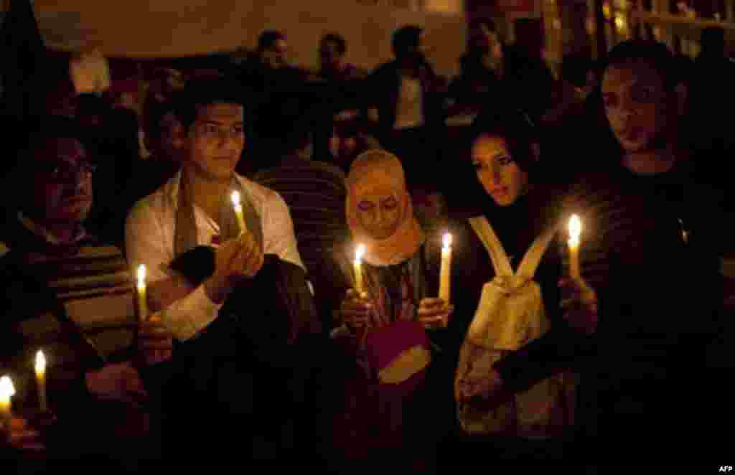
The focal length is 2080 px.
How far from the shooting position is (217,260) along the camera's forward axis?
9698 millimetres

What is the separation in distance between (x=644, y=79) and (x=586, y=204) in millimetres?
688

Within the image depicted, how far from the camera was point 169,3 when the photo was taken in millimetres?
16711

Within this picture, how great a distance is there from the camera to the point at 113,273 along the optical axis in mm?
9977

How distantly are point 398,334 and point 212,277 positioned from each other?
0.95m

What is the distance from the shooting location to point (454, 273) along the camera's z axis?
1030 cm

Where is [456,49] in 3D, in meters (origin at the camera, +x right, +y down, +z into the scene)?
(0.98, -2.09, 23.07)

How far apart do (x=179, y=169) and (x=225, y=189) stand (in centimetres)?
104

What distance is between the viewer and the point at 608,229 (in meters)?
9.85

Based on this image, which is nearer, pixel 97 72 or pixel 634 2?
pixel 634 2

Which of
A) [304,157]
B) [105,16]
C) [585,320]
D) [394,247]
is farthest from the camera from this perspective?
[105,16]

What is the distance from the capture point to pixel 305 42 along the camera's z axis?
19.1 metres

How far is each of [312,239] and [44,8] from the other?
4.84 m

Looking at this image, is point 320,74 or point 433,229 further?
point 320,74

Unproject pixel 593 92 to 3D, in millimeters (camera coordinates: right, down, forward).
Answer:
(1184, -760, 10877)

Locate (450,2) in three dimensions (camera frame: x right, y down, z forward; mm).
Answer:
(1033, -2930, 25928)

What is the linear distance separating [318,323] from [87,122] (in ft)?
11.9

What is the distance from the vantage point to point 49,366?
9597 mm

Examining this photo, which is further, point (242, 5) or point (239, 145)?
point (242, 5)

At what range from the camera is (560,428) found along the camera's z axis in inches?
376

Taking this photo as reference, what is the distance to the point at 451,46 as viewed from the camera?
2303 cm

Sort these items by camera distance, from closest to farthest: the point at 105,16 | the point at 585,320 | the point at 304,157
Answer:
the point at 585,320, the point at 304,157, the point at 105,16

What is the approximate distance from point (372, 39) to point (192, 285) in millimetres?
11040
